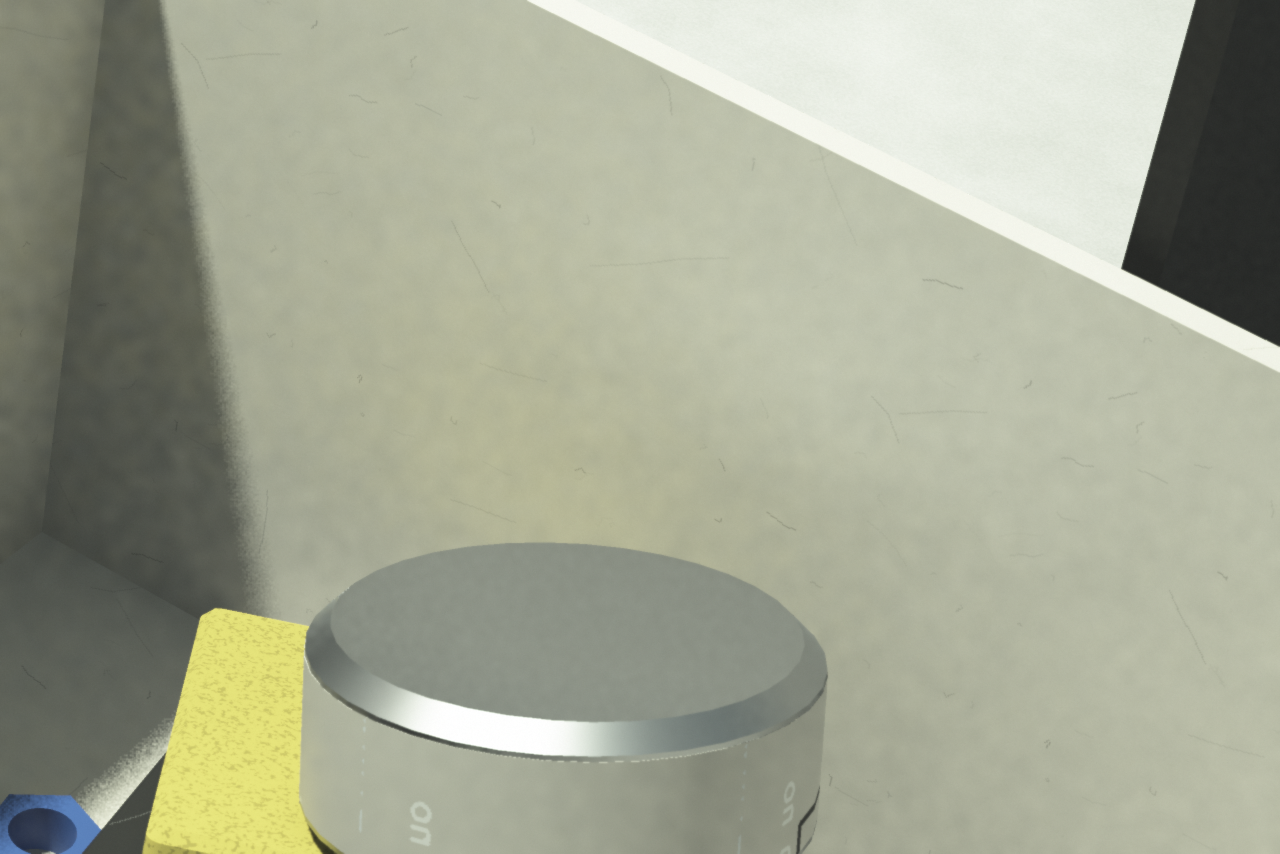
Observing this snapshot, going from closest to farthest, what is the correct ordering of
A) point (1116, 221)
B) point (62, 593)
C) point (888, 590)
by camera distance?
point (888, 590), point (62, 593), point (1116, 221)

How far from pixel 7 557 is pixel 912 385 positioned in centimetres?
21.3

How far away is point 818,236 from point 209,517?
16.6cm

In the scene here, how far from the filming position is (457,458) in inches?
36.50

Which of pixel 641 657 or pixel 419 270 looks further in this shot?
pixel 419 270

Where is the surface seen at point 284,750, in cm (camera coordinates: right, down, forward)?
(-6.0, 5.4, 86.2)

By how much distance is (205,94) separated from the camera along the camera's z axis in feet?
3.012

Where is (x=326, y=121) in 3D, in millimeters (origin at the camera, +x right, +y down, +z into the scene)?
(-55, -54, 905)

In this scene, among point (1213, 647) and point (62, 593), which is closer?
point (1213, 647)

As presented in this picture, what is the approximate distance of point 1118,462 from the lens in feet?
2.774

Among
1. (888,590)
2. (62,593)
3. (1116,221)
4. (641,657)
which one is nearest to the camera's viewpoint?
(641,657)

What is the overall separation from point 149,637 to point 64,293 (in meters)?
0.069

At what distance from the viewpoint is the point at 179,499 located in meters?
0.972

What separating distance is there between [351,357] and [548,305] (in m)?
0.049

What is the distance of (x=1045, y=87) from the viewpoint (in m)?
1.183

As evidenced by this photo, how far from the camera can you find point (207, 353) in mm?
949

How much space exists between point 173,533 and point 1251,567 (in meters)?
0.233

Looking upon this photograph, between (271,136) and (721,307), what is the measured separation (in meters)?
0.094

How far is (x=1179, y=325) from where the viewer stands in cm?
82.6

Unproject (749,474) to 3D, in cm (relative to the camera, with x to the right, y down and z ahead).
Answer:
(1.9, 0.8, 89.1)

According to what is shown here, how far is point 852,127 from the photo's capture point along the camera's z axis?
115.7 centimetres

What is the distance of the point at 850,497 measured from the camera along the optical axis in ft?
2.889

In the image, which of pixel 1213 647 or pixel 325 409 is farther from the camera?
pixel 325 409
